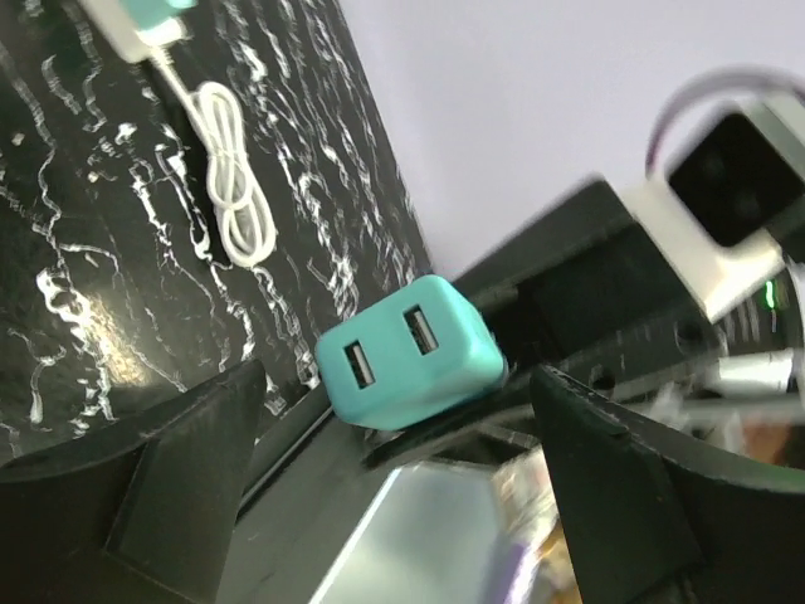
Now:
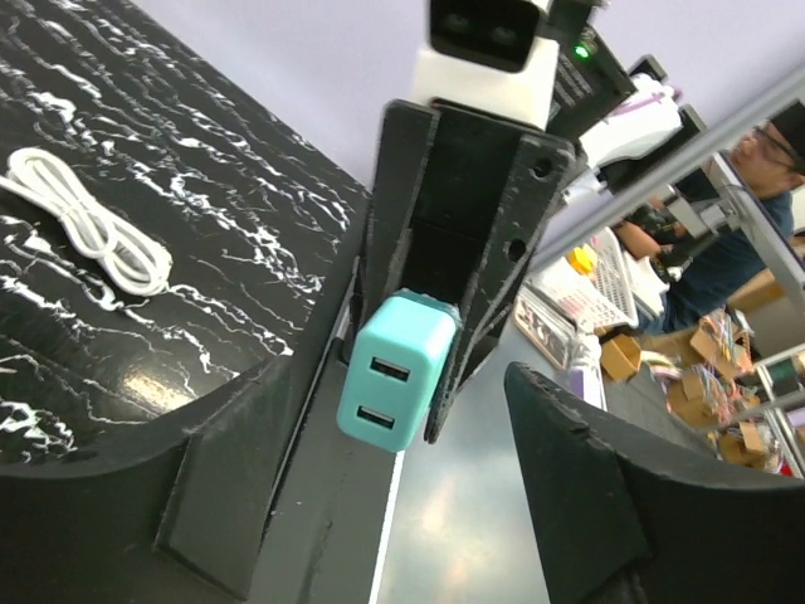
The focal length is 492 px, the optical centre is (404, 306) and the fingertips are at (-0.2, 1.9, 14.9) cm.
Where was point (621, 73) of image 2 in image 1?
[800, 338]
